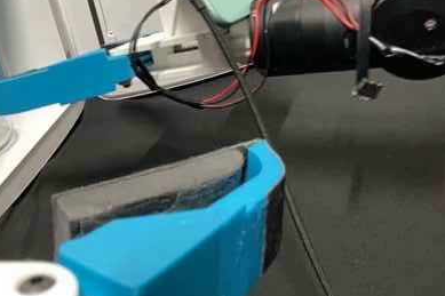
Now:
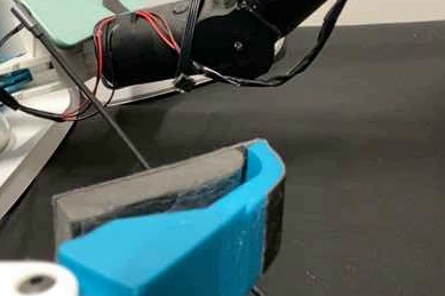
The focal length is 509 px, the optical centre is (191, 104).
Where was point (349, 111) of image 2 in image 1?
[356, 107]
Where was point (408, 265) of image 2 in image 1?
[418, 260]
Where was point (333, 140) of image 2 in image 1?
[340, 135]
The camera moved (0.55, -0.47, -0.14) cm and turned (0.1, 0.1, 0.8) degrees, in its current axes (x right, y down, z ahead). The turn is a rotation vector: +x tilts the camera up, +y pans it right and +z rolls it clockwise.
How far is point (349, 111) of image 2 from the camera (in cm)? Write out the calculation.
In image 1: (356, 107)
Lens distortion: small
Without the rotation = (356, 107) rotated by (-0.1, -0.1, -0.8) degrees = (355, 106)
Shift in x = 355 − 349 = 6 px, too small to triangulate
Depth by eye ≈ 51.0 cm
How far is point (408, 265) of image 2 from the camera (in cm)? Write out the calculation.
In image 1: (418, 260)
Lens distortion: too large to triangulate
Depth by eye ≈ 32.3 cm
